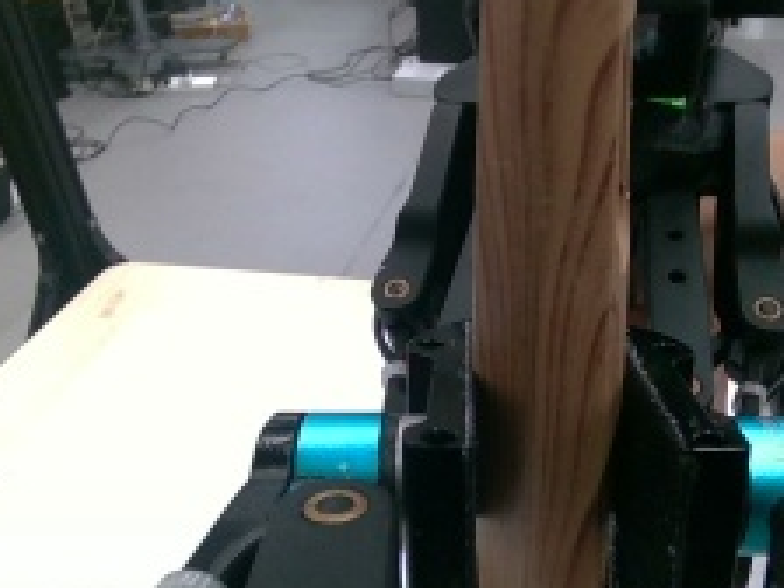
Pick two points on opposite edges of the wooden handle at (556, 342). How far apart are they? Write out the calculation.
Real size ≈ 1.7 cm
Opposite edges: (475, 340), (622, 344)
Size in the image = √((622 - 475)² + (344 - 340)²) = 147 px
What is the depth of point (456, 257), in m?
0.17
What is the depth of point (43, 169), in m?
1.28
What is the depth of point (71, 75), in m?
3.18
